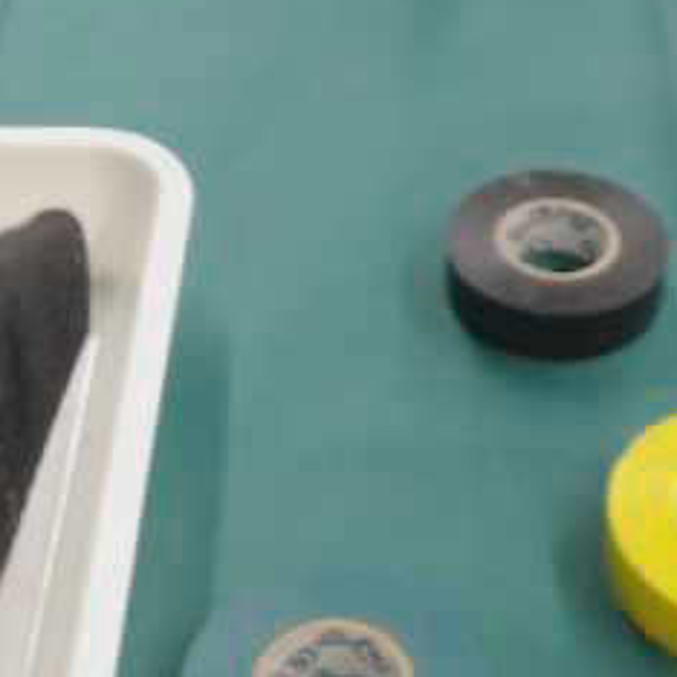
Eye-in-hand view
Q1. What width must the gripper clear to close on the black tape roll at (551, 253)?
A1. roughly 6.3cm

Q2. Could you work out the distance between the black tape roll at (551, 253) and the teal tape roll at (371, 629)?
A2. roughly 16.0cm

Q3. Checking: how far is the black tape roll at (551, 253) from my camera right now?
A3. roughly 57.1cm

